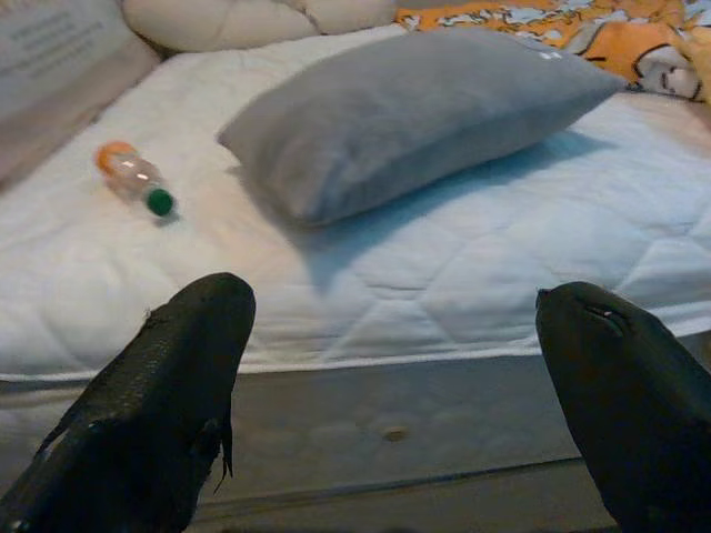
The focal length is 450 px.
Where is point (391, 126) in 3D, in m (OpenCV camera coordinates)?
(0.029, -0.124, 0.390)

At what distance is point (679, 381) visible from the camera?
0.205ft

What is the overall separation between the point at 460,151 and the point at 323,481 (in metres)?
0.40

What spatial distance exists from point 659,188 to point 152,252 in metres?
0.52

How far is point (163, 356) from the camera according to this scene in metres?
0.07

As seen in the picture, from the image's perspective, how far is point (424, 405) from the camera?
1.507 feet

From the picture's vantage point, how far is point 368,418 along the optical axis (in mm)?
464

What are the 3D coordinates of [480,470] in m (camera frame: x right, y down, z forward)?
(0.149, 0.245, 0.550)

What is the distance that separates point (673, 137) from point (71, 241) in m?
0.70

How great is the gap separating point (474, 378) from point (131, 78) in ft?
3.34

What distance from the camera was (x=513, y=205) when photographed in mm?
458

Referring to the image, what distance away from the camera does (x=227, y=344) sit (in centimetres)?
8.5

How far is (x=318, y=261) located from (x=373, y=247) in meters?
0.06

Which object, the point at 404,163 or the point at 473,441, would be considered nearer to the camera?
the point at 404,163

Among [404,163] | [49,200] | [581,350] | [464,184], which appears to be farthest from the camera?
[49,200]

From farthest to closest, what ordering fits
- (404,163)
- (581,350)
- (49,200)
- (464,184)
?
1. (49,200)
2. (464,184)
3. (404,163)
4. (581,350)

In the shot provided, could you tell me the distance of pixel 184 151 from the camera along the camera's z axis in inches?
25.97

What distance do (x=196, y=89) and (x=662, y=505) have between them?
3.365 ft

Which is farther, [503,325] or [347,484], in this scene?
[347,484]

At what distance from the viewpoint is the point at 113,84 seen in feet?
3.15

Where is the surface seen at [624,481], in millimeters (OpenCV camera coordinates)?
(41, 33, 69)

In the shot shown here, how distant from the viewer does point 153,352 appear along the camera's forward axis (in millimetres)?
68

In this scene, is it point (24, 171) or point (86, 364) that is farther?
point (24, 171)
